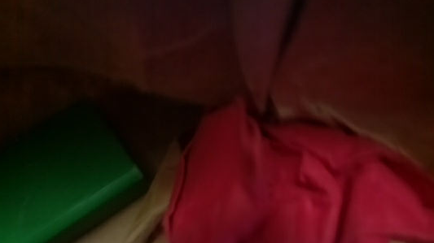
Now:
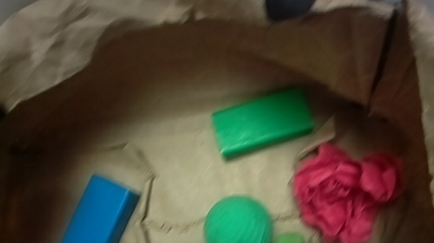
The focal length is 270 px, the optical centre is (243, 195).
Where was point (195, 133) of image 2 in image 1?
out of view
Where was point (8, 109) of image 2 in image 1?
out of view
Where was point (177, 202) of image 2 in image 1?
out of view
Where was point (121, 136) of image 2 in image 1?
out of view
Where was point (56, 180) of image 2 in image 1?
out of view
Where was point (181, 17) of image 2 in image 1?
out of view
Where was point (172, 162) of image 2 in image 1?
out of view
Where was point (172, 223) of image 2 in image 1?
out of view
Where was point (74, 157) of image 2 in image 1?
out of view
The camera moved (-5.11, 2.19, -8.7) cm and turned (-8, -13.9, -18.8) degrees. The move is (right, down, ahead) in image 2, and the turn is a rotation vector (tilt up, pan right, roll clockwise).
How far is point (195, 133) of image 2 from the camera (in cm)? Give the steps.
Match in image 1: out of view, so can't triangulate
Depth by eye ≈ 18.7 cm
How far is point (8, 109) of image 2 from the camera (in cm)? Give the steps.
Match in image 1: out of view, so can't triangulate
Depth by eye ≈ 11.4 cm
